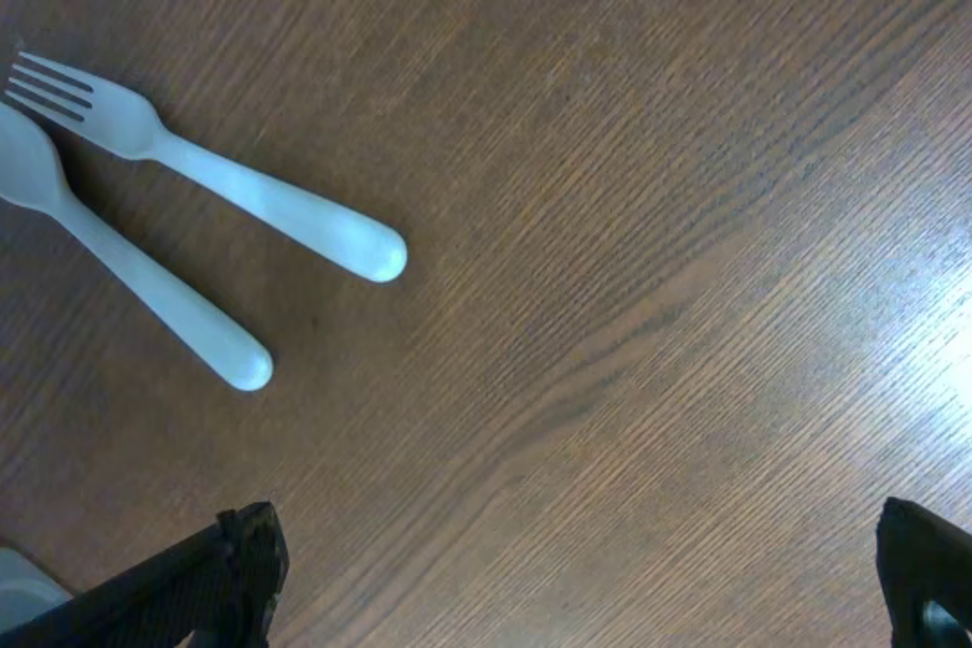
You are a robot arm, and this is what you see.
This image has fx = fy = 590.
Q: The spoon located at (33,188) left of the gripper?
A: Yep.
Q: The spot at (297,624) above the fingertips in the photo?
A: Nope.
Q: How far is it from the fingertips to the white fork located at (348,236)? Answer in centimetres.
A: 16.9 centimetres.
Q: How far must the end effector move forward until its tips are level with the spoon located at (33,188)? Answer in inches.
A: 6.2 inches.
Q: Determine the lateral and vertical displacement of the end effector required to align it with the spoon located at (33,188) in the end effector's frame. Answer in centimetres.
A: Left by 21.2 centimetres; up by 2.4 centimetres.
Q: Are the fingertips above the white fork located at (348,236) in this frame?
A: Nope.
